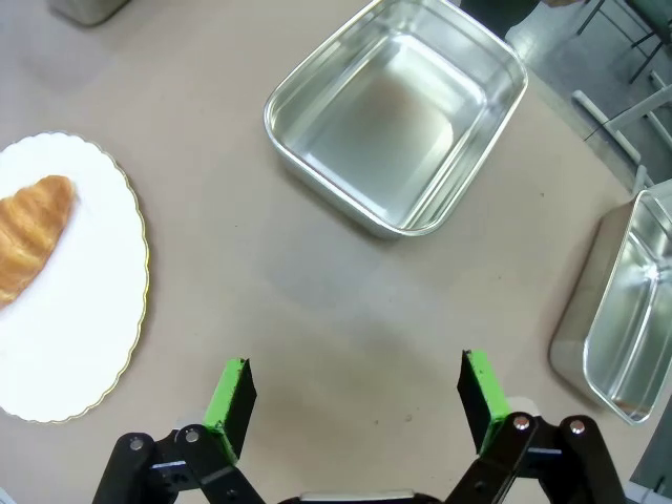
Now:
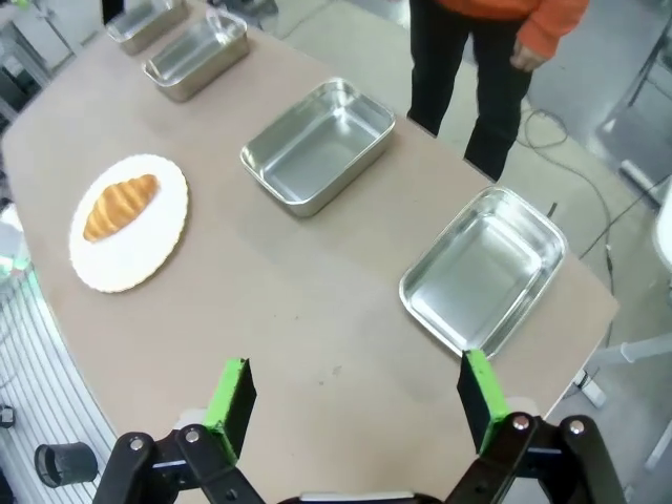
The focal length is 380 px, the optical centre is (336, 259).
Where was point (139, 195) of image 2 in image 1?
[42, 225]
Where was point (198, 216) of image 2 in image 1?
[171, 253]
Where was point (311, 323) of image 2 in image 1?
[432, 419]
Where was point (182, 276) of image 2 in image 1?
[171, 379]
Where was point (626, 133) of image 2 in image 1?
[575, 61]
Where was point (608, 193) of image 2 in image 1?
[563, 123]
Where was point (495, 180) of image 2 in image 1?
hidden
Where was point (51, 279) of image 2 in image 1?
out of view
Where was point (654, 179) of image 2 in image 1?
[605, 109]
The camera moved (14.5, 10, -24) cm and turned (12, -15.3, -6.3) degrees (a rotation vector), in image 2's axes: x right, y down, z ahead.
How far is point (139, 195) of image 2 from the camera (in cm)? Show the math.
Same point in image 1: (42, 225)
Lens distortion: too large to triangulate
Depth by eye ≈ 50.0 cm
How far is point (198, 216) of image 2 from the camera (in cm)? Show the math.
Same point in image 1: (171, 253)
Lens distortion: too large to triangulate
Depth by eye ≈ 50.3 cm
